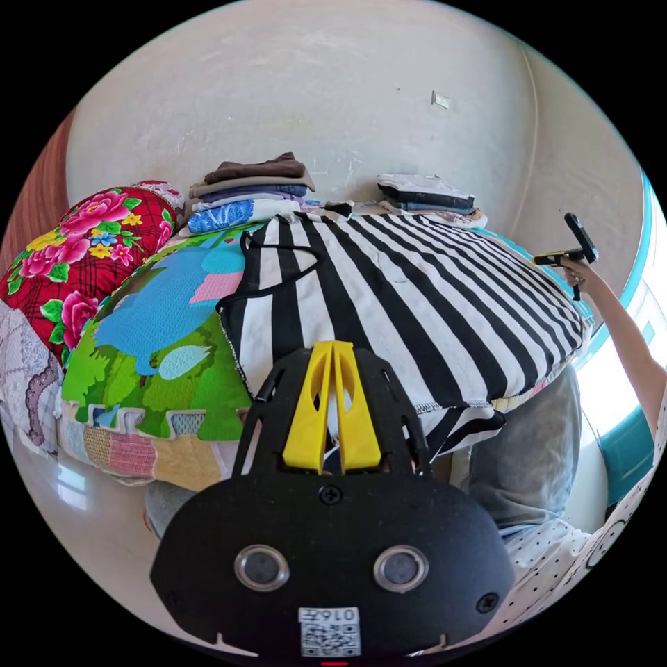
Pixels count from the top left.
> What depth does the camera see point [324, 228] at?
~0.505 m
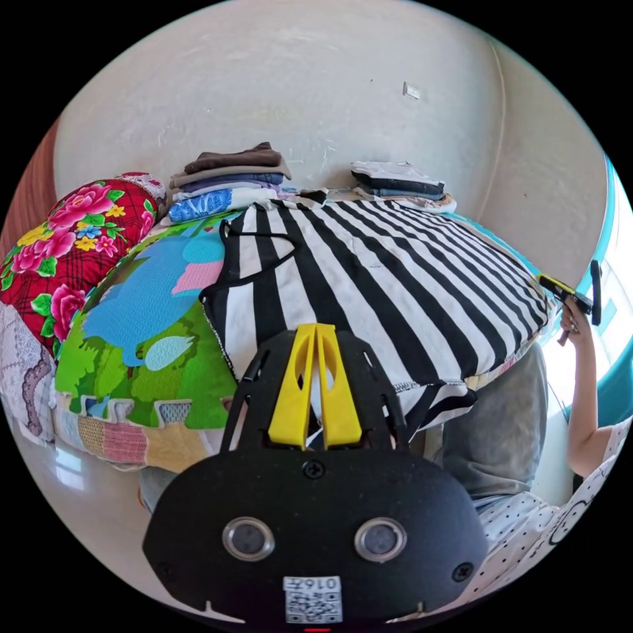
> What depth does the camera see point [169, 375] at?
~0.163 m
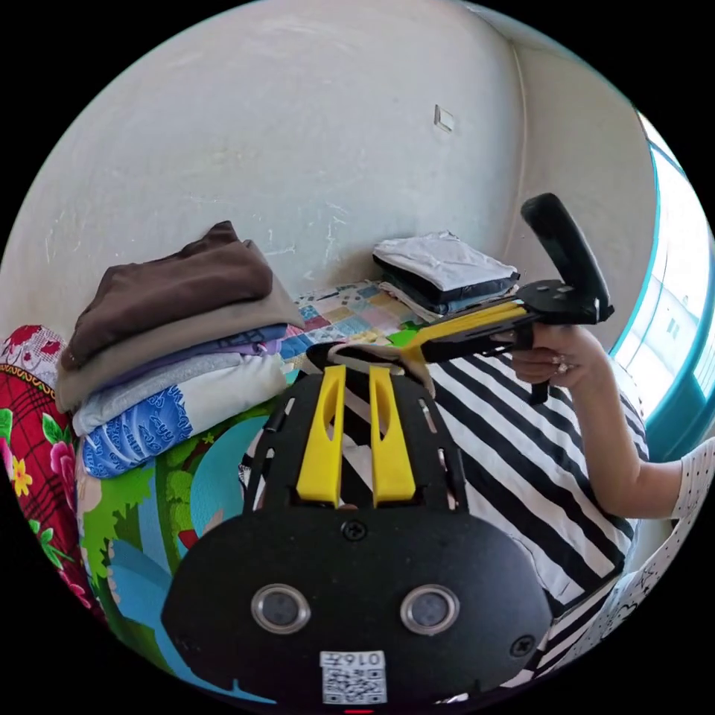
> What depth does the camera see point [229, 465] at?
~0.241 m
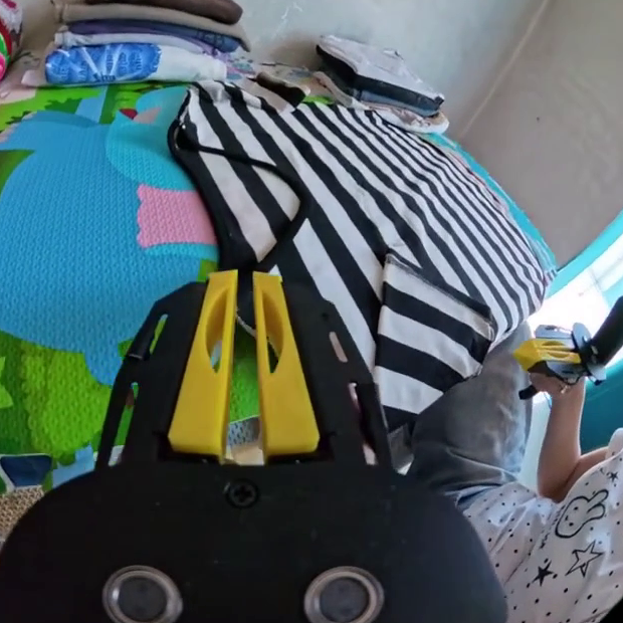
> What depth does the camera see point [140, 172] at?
~0.278 m
